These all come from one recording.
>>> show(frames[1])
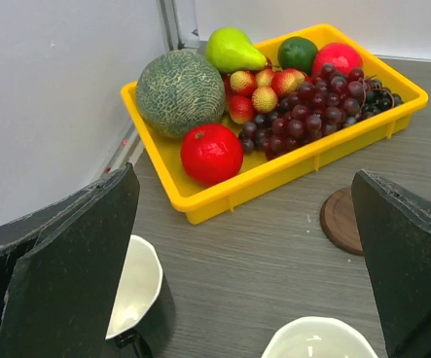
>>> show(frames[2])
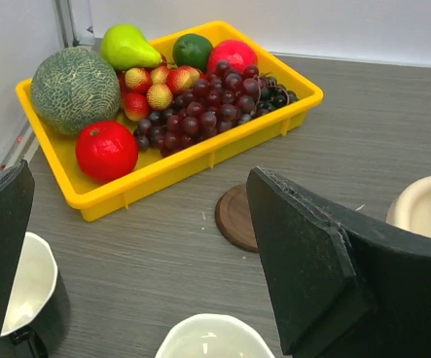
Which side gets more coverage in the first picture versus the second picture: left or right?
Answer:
left
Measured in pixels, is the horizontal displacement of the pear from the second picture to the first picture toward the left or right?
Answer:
right
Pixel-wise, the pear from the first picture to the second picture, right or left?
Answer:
left
